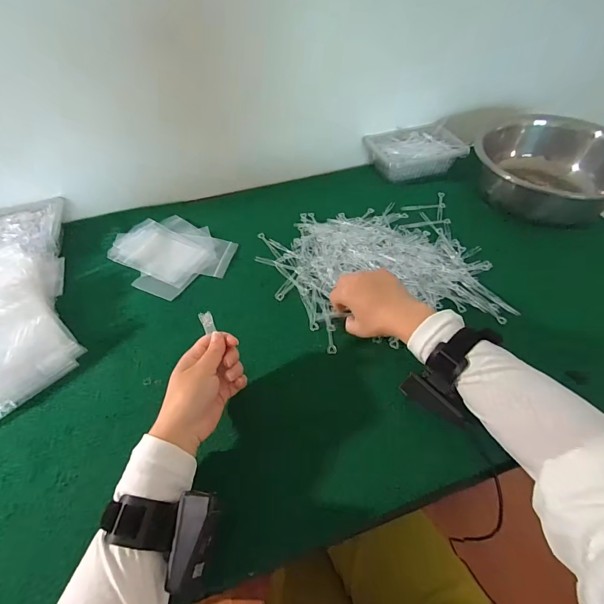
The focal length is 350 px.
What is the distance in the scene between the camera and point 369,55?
0.817 meters

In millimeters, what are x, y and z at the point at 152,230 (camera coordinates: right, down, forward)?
(-257, -122, 599)

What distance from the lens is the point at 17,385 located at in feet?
1.377

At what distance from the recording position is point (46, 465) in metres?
0.373

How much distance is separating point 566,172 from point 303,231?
50.6 cm

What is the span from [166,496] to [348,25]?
96.4 cm

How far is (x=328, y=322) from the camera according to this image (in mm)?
487

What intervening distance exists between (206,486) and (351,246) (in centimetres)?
39.2

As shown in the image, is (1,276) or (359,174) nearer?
(1,276)

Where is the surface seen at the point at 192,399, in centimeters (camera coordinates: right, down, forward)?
(-10.8, 9.5, 34.3)

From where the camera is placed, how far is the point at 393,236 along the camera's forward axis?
0.581 m

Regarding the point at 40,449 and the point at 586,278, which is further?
the point at 586,278

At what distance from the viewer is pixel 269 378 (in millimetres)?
435

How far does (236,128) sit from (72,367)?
712mm

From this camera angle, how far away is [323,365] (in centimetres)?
45.1

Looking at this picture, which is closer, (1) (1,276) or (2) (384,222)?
(1) (1,276)

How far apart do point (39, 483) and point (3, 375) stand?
0.140 m

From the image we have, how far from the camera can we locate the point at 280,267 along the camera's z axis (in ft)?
1.834

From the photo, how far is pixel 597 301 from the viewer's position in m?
0.593

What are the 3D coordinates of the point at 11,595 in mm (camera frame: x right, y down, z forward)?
(-256, 258, 307)

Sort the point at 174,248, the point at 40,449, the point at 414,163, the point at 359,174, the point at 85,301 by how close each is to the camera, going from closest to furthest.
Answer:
the point at 40,449
the point at 85,301
the point at 174,248
the point at 414,163
the point at 359,174

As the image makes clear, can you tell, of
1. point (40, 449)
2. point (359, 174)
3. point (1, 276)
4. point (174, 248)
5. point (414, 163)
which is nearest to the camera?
point (40, 449)

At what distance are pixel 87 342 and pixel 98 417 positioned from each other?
0.401 ft
